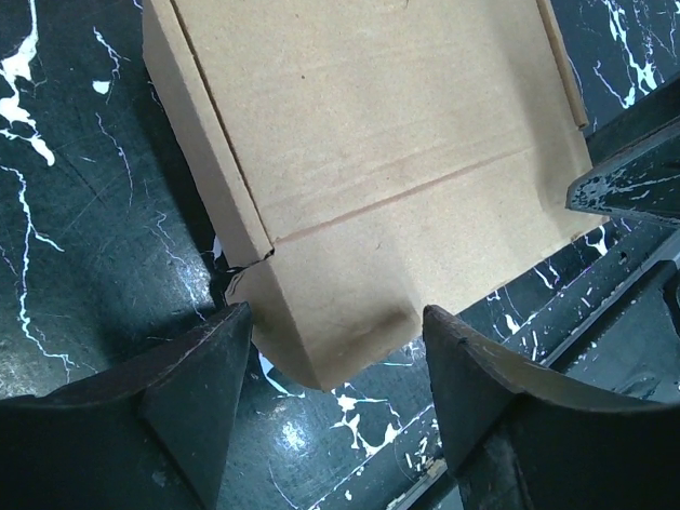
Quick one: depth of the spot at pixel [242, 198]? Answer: 13.1 cm
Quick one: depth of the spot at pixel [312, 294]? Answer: 13.9 cm
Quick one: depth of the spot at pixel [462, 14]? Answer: 18.1 cm
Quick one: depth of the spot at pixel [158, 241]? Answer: 16.6 cm
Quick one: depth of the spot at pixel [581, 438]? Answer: 5.1 cm
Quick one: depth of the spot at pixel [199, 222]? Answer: 17.4 cm
